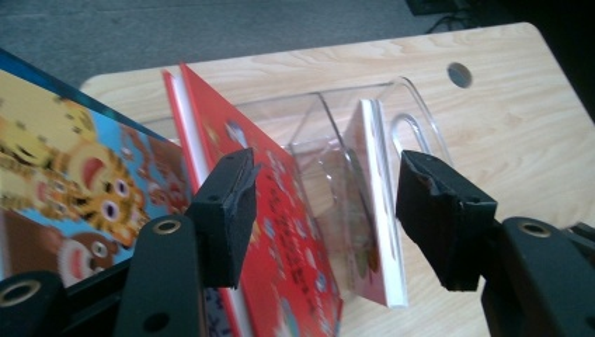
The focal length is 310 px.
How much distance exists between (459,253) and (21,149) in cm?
14.4

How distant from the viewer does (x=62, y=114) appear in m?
0.130

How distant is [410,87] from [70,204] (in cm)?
26.5

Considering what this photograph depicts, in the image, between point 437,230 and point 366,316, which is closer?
point 437,230

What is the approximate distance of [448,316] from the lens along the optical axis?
0.377m

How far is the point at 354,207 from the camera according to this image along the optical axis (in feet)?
0.916

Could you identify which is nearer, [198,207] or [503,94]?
[198,207]

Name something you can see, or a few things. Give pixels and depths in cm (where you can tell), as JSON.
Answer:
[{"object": "clear plastic rack", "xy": [413, 111]}, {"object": "red picture-covered book", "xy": [281, 232]}, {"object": "white book", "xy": [379, 211], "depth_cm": 24.6}]

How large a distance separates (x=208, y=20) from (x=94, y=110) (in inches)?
47.71

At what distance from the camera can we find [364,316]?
0.349 meters

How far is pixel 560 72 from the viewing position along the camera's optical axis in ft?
1.918

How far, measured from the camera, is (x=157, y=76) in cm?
37.5

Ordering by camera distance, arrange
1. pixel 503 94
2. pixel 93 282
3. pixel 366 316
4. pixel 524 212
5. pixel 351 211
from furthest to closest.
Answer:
pixel 503 94 > pixel 524 212 > pixel 366 316 > pixel 351 211 > pixel 93 282

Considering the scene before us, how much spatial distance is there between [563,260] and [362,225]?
0.689 ft

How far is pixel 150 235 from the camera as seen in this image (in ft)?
0.222

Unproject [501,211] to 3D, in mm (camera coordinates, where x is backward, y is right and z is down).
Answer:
(-448, 302, 63)

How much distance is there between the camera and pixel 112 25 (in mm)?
1093

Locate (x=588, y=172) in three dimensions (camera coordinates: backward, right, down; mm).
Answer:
(-522, 502, 6)
